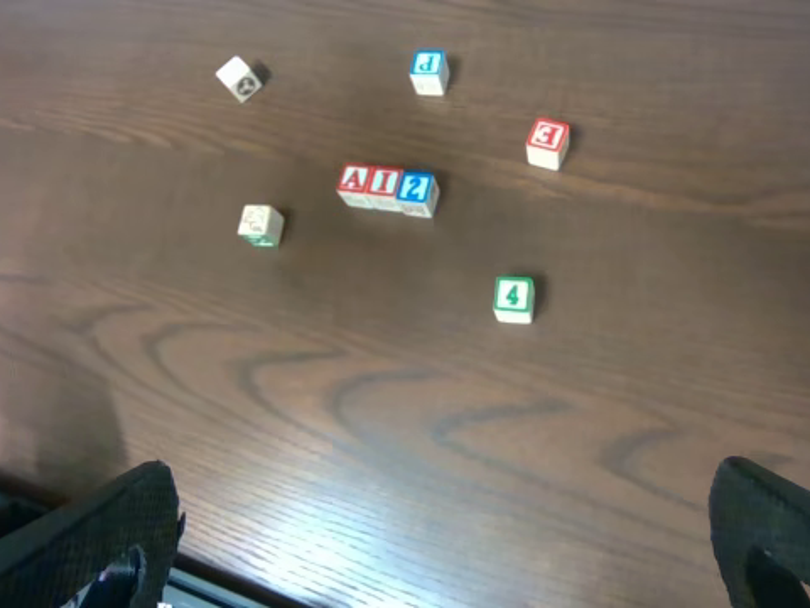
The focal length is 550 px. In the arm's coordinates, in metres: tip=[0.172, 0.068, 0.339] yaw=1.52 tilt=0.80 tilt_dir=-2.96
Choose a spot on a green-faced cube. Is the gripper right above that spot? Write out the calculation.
Green-faced cube: at (513, 298)
Where the gripper would land: (542, 500)
Offset right in the image ≈ -0.013 m
Offset up in the image ≈ 0.154 m
Image right, in the arm's axes = (cos(yaw), sin(yaw)) = (cos(1.52), sin(1.52)) = (0.051, 0.999)
Image up, in the arm's axes = (-sin(yaw), cos(yaw)) = (-0.999, 0.051)
Move = offset right * image right + offset up * image up = -0.013 * (0.051, 0.999) + 0.154 * (-0.999, 0.051) = (-0.155, -0.005) m
Target = tip + move = (0.172, 0.068) + (-0.155, -0.005) = (0.017, 0.063) m
Length of the move = sqrt((-0.155)^2 + (-0.005)^2) = 0.155 m
Lined up (within 0.02 m)? 0.155 >= 0.02, so no
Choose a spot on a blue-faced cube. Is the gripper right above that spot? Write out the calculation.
Blue-faced cube: at (419, 191)
Where the gripper would land: (542, 500)
Offset right in the image ≈ -0.092 m
Offset up in the image ≈ 0.260 m
Image right, in the arm's axes = (cos(yaw), sin(yaw)) = (cos(1.52), sin(1.52)) = (0.051, 0.999)
Image up, in the arm's axes = (-sin(yaw), cos(yaw)) = (-0.999, 0.051)
Move = offset right * image right + offset up * image up = -0.092 * (0.051, 0.999) + 0.260 * (-0.999, 0.051) = (-0.264, -0.079) m
Target = tip + move = (0.172, 0.068) + (-0.264, -0.079) = (-0.092, -0.011) m
Length of the move = sqrt((-0.264)^2 + (-0.079)^2) = 0.276 m
Lined up (within 0.02 m)? 0.276 >= 0.02, so no
